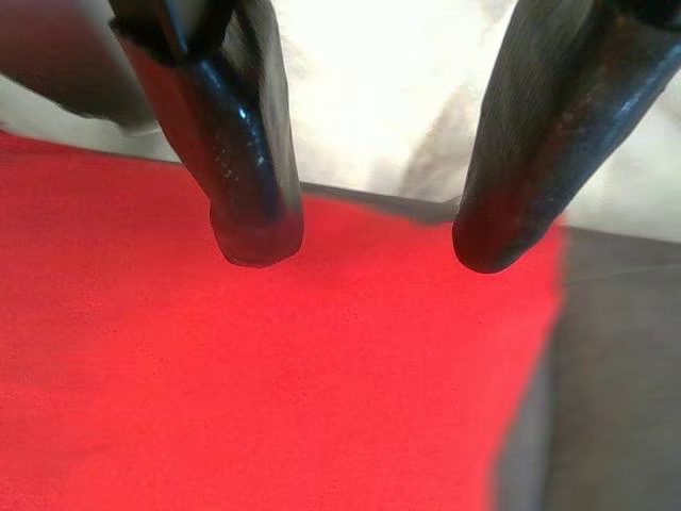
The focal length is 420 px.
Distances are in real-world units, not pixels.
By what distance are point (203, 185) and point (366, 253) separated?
20.0 centimetres

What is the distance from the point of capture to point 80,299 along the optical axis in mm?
218

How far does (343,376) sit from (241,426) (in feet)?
0.207

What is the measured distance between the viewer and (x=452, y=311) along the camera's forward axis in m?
0.282

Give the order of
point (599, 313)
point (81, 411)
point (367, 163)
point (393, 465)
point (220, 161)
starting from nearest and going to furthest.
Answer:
point (220, 161) < point (81, 411) < point (393, 465) < point (599, 313) < point (367, 163)

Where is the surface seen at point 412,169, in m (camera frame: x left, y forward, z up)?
(-0.119, 0.725, 0.157)

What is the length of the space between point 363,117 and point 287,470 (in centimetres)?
57.8

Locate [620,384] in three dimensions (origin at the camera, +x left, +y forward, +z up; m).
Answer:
(-0.219, 0.329, -0.097)

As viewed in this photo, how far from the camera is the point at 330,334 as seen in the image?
0.248 metres

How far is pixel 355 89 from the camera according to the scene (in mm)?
678

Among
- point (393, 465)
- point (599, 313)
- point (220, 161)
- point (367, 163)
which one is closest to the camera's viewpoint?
point (220, 161)

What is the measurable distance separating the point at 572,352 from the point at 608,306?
5.1cm

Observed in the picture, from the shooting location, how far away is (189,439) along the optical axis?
0.733 feet

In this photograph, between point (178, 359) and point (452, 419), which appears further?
point (452, 419)

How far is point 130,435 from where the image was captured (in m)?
0.219

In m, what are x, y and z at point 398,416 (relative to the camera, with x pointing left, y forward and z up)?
(-0.034, 0.260, -0.096)

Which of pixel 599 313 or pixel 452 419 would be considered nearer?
pixel 452 419

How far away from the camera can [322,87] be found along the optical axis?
0.665 m

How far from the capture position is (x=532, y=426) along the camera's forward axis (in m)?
0.313

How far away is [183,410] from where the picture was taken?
22.4 cm

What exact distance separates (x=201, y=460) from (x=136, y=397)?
4.8 centimetres

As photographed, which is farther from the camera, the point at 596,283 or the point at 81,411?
the point at 596,283
